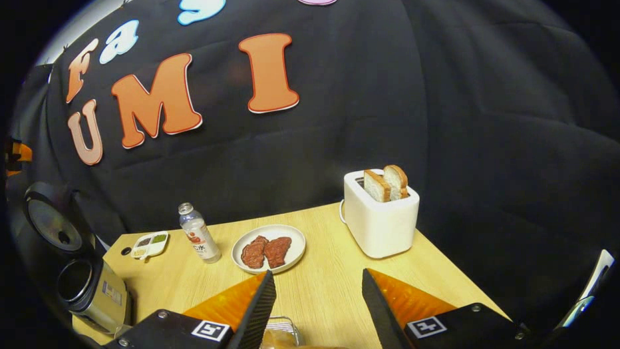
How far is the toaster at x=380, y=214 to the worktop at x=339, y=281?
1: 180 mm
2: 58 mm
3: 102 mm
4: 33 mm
1
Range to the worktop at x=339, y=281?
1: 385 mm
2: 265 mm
1
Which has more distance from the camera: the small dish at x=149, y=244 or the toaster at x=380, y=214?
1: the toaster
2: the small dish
2
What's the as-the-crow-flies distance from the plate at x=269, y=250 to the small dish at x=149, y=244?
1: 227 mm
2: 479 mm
2
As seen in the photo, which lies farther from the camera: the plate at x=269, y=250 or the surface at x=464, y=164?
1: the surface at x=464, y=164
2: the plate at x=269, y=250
1
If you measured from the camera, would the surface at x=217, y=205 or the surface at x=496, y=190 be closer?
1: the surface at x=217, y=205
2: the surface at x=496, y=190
2
